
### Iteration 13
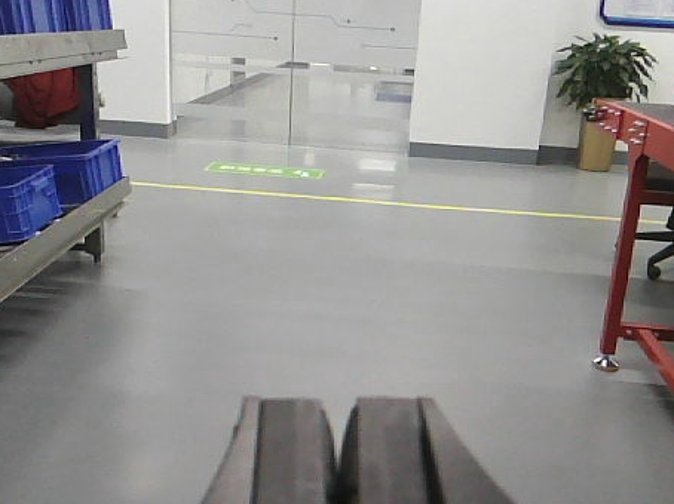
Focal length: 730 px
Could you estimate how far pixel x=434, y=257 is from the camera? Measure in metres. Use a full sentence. Relative to the camera, pixel x=434, y=257 sits at a depth of 3.17 meters.
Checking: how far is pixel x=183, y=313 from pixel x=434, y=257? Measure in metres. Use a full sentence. The 3D distance between pixel x=183, y=313 and pixel x=434, y=257 comes to 1.18 meters.

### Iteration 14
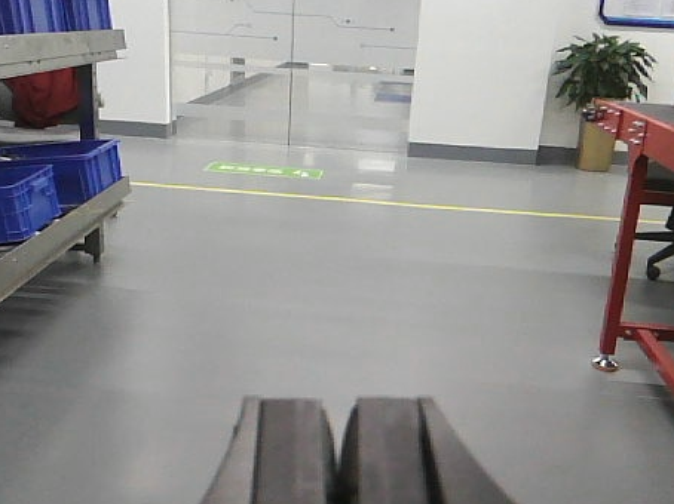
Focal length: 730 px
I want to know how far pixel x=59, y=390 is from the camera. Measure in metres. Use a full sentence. The depth of pixel x=59, y=390 is 2.00 meters.
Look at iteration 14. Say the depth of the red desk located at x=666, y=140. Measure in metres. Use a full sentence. The camera is separated from the red desk located at x=666, y=140 by 1.88 meters.
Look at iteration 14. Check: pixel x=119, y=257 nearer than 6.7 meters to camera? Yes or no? Yes
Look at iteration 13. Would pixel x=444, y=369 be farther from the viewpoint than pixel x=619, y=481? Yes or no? Yes
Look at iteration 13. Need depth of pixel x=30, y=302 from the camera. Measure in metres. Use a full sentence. Seen from the camera, pixel x=30, y=302 lies at a depth of 2.55 meters.
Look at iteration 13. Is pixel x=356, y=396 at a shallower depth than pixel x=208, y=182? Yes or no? Yes
